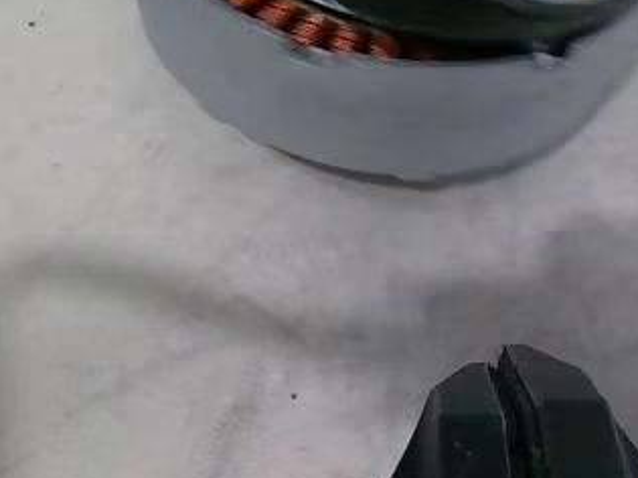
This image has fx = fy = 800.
Relative to the camera, point x=134, y=77 sits at a depth of 15.2 centimetres.
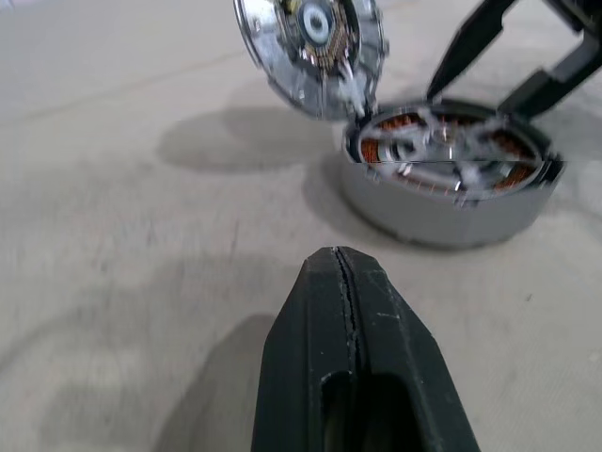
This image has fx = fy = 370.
Relative to the camera, the motor housing at x=442, y=184 sits at a depth of 16.1 centimetres.
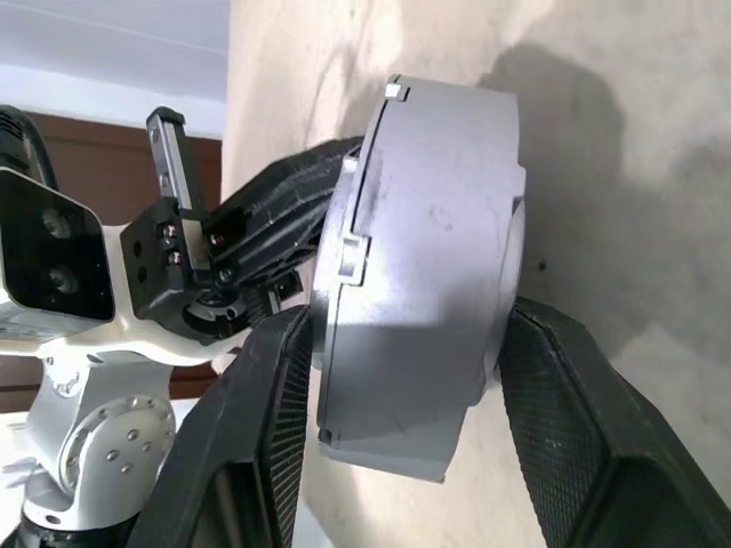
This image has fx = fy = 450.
Relative to the camera, the motor housing at x=418, y=274 sits at a depth of 8.1 centimetres.
